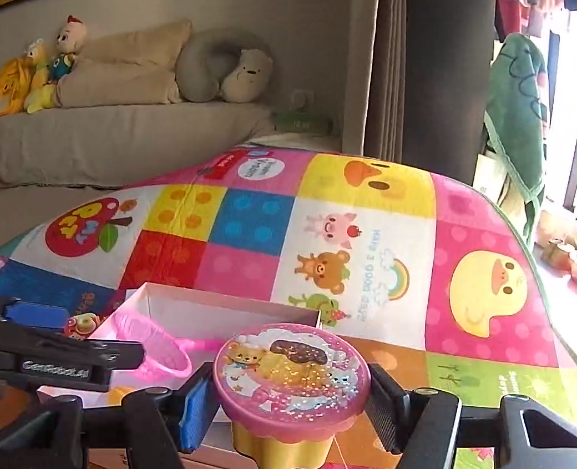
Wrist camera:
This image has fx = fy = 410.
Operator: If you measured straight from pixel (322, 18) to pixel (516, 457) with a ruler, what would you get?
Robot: 142.3 cm
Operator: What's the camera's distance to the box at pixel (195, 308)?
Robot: 43.9 cm
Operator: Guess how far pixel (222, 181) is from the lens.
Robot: 61.7 cm
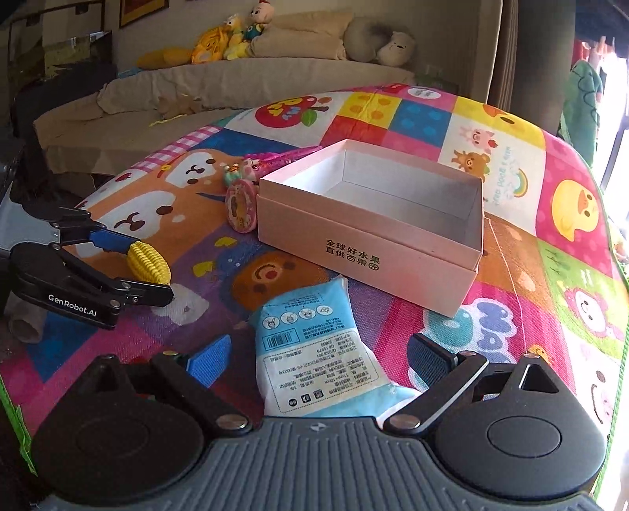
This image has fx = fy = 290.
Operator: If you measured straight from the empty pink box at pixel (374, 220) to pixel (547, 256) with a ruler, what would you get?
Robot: 33.0 cm
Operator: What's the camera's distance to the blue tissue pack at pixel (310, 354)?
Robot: 14.3 cm
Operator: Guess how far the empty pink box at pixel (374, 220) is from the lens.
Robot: 22.4 cm
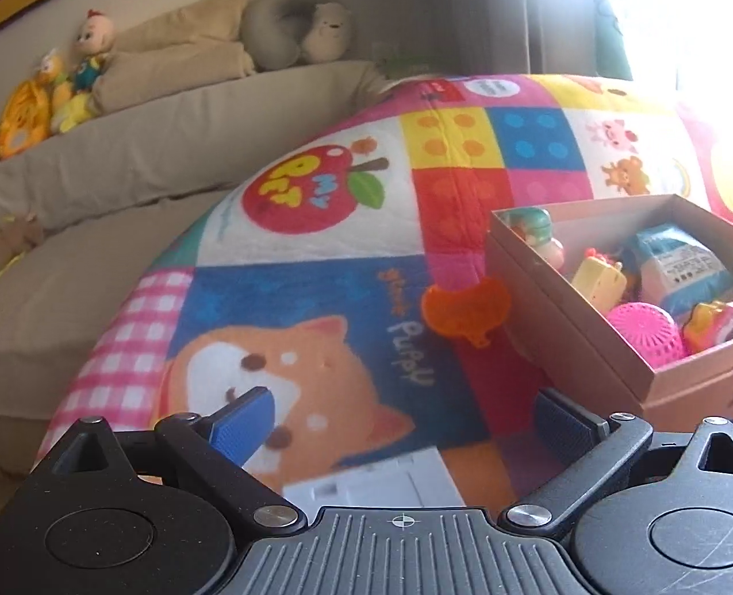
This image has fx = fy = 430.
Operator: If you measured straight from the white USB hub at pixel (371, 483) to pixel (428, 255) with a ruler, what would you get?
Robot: 22.9 cm
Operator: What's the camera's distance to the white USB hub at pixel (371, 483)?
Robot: 18.3 cm
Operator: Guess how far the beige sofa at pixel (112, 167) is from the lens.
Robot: 100.0 cm
